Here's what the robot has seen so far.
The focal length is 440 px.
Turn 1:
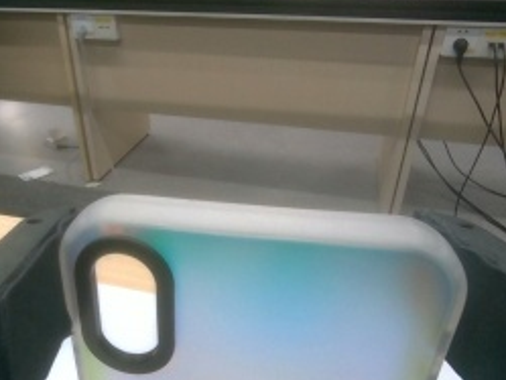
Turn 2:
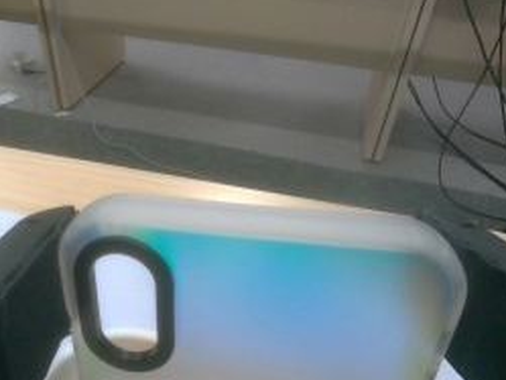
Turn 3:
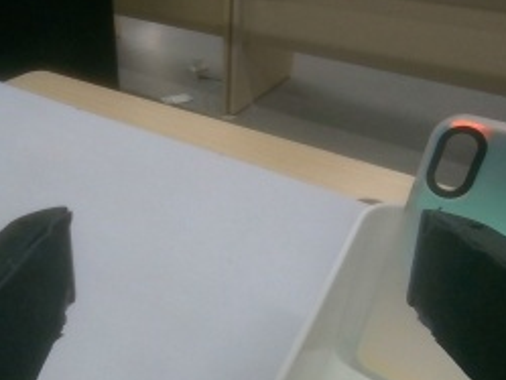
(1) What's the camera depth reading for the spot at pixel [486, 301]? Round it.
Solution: 8 cm
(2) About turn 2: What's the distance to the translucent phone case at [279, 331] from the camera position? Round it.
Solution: 8 cm
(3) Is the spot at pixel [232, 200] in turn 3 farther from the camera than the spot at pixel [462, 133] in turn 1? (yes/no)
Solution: no
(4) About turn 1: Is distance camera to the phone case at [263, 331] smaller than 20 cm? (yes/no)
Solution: yes
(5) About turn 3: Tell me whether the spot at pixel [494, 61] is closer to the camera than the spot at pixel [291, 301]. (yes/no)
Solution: no
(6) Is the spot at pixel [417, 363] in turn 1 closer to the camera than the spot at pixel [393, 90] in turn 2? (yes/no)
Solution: yes
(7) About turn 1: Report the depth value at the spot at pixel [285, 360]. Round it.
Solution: 8 cm
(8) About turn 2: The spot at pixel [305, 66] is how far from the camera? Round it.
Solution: 225 cm
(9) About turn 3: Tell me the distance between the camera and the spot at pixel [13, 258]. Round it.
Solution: 7 cm
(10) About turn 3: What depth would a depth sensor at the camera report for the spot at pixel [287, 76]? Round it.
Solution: 228 cm
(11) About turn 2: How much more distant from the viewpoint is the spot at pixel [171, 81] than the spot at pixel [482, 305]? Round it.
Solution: 188 cm
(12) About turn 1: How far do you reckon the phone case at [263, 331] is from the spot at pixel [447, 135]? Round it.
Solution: 154 cm
